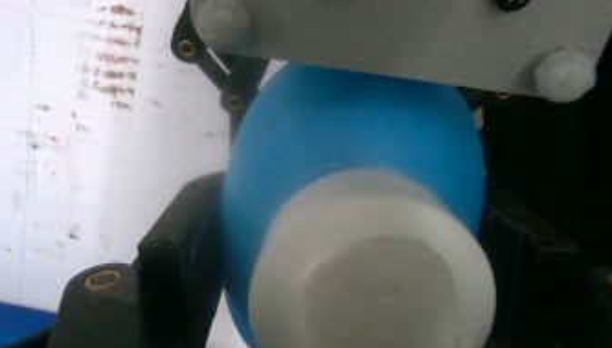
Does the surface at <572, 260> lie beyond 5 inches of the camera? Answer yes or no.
no
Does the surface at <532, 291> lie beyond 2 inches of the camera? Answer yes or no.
yes
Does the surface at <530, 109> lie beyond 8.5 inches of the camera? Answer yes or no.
yes
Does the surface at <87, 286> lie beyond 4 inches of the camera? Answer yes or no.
no
